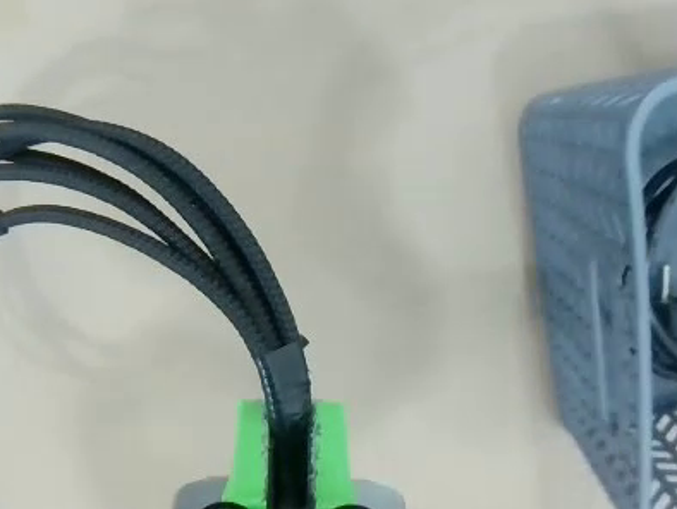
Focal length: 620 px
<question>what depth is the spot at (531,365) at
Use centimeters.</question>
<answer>33.8 cm</answer>
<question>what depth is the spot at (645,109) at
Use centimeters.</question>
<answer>17.8 cm</answer>
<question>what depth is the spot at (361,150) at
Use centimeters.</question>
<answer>29.9 cm</answer>
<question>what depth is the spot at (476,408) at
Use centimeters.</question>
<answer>34.2 cm</answer>
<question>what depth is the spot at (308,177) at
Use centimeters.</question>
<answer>30.0 cm</answer>
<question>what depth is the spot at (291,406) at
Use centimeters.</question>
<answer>13.7 cm</answer>
